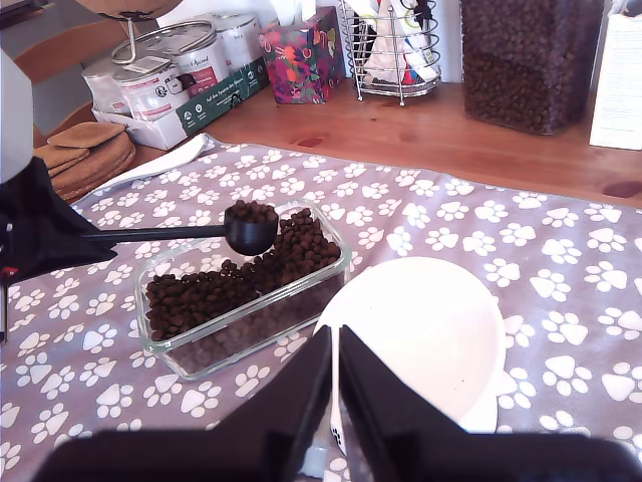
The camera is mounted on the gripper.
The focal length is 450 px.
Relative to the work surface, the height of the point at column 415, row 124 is 0.0cm.
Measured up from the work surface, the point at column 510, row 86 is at 5.5cm.
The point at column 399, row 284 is 7.1cm above the work surface.
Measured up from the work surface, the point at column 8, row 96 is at 25.8cm.
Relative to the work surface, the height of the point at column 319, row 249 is 4.7cm.
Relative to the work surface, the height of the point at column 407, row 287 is 7.0cm.
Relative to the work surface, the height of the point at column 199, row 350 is 3.9cm.
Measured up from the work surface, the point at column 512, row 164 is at 0.0cm.
